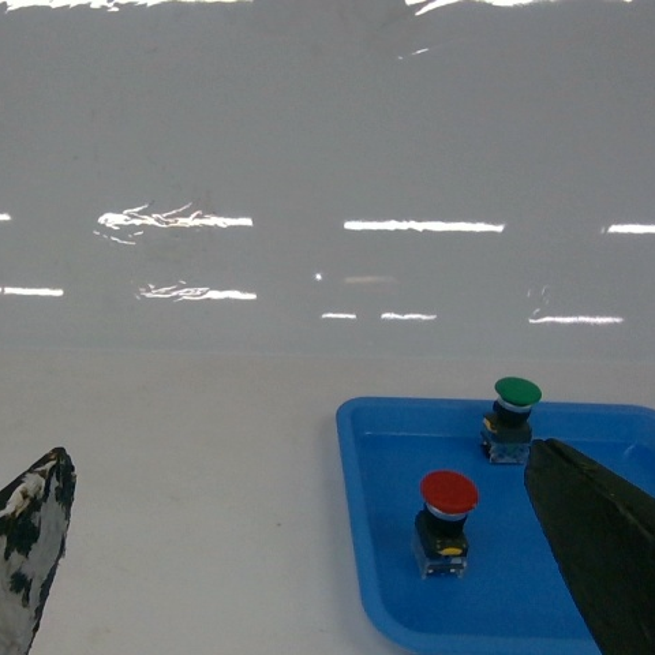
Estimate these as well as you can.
**Is the fingertip distance to the red cap near (450,491) shorter than 6 in? True or false?**
False

**What is the projected distance from the fingertips to the green button near (520,392) along the approach direction?**
12.5 in

**Sideways adjustment for the green button near (520,392)?**
Right by 8.9 in

